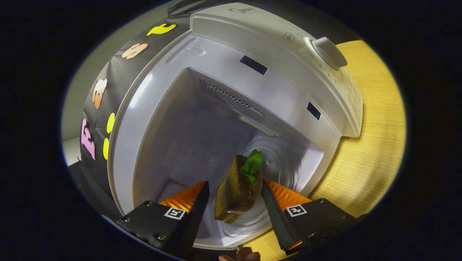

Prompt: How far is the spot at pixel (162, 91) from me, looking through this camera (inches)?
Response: 2.7 inches

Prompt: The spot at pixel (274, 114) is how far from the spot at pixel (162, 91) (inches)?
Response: 3.6 inches

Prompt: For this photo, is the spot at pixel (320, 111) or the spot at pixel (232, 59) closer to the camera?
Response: the spot at pixel (232, 59)

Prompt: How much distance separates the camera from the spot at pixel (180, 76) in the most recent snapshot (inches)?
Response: 2.8 inches

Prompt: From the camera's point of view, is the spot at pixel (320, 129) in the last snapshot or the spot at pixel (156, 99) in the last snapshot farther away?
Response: the spot at pixel (320, 129) in the last snapshot

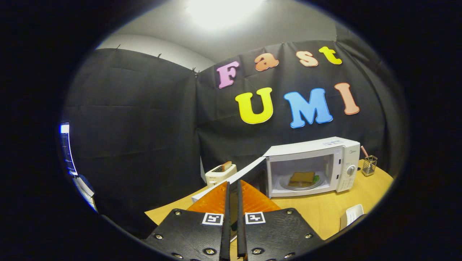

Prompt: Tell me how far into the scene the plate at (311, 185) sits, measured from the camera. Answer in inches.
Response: 15.9 inches

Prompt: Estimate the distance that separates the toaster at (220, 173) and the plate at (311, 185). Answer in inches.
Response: 17.5 inches

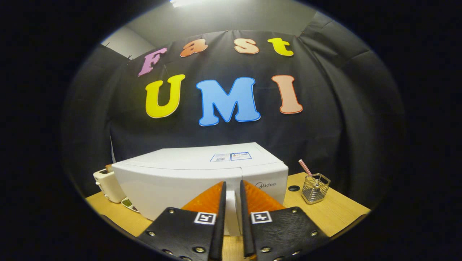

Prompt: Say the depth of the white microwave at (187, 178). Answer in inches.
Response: 5.9 inches

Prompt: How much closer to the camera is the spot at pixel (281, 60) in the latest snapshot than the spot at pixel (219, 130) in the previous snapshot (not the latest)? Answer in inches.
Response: 17.1 inches

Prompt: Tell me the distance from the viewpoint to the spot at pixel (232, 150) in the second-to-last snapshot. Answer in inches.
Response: 39.3 inches

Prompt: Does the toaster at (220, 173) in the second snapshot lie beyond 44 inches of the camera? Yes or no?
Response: no

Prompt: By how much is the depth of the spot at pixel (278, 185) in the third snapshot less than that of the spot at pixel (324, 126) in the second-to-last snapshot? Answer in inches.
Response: 19.7 inches

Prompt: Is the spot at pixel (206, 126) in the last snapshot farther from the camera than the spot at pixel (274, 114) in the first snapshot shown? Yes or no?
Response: yes

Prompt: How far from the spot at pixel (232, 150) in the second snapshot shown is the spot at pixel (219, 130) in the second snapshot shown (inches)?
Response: 9.1 inches

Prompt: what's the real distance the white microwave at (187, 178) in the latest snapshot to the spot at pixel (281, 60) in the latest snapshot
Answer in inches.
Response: 35.9 inches

